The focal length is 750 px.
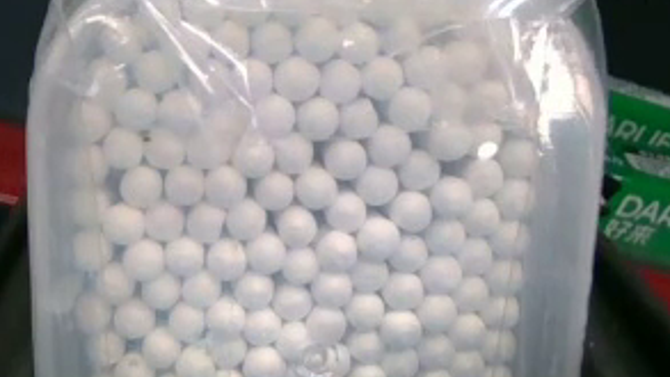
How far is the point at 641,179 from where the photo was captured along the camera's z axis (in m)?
0.39

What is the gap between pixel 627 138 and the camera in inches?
17.22

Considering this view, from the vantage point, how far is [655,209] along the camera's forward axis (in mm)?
394

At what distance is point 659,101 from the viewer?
1.459 feet

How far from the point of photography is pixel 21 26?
1.261 feet

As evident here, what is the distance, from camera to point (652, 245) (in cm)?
40.5

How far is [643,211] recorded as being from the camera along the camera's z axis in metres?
0.39
